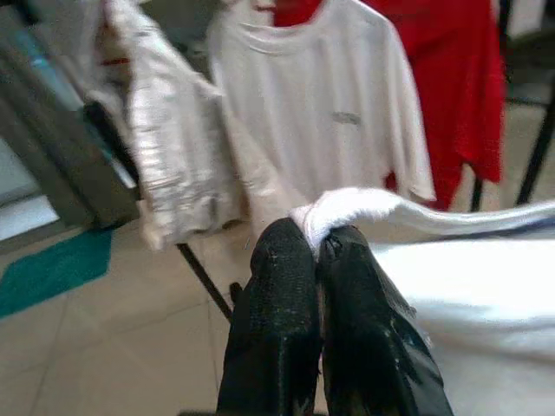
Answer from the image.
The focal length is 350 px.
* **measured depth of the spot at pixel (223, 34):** 58.7 centimeters
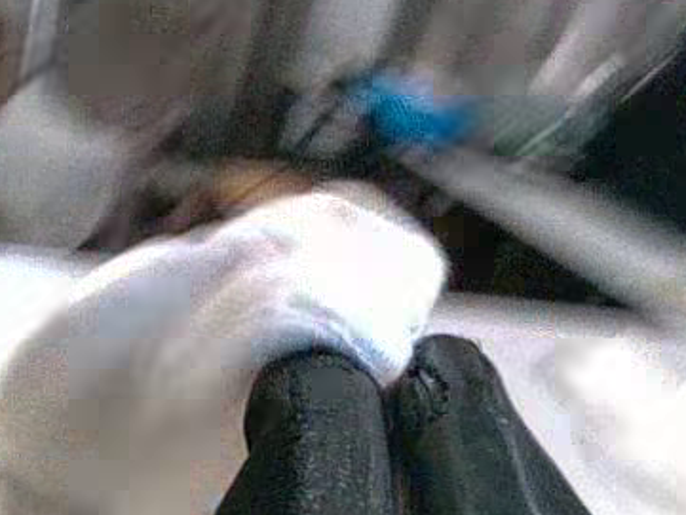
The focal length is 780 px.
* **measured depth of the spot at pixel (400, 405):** 8.1 centimeters
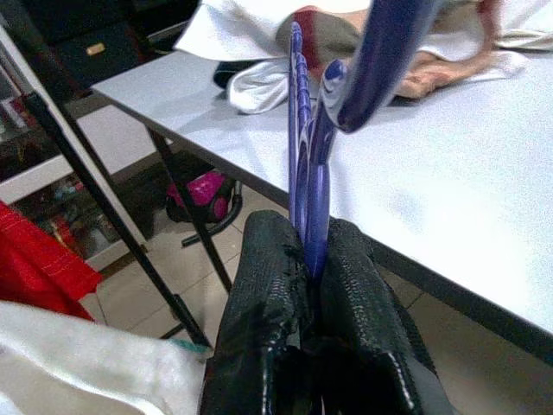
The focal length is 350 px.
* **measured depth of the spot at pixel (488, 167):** 21.8 centimeters
